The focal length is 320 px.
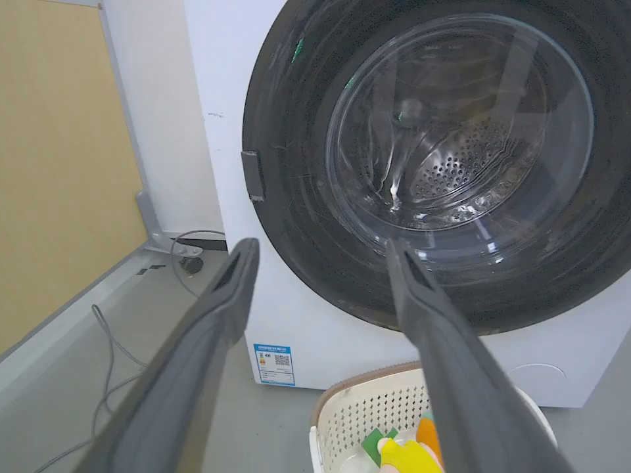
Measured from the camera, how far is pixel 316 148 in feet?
1.331

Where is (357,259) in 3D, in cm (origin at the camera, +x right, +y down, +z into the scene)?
(5.7, 3.2, 44.5)

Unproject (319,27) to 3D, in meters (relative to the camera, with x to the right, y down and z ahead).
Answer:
(0.003, -0.209, 0.312)

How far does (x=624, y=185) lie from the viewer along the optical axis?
322 mm

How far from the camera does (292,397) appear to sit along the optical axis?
657 mm

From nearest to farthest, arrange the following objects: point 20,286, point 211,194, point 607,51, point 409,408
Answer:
point 607,51, point 409,408, point 20,286, point 211,194

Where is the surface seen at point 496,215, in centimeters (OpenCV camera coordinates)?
(25.1, -2.9, 43.4)

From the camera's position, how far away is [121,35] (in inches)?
33.62

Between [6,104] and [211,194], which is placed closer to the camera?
[6,104]

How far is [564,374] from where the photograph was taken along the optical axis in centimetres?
51.2

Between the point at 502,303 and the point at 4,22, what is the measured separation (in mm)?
1022

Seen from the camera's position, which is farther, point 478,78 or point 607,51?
point 478,78

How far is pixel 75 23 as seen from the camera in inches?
29.55

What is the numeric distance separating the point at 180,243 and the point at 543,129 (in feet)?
3.693

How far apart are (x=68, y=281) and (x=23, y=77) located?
0.490 m

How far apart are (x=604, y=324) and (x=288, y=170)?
1.699ft

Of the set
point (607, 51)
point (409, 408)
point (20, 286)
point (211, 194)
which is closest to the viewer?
point (607, 51)

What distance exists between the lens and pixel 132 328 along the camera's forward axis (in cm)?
87.5

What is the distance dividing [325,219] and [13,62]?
741 mm

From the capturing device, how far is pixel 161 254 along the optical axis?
1.197 m

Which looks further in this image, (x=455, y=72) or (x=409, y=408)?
(x=409, y=408)

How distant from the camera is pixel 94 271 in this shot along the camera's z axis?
0.921 metres

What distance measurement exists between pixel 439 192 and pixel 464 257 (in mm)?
101
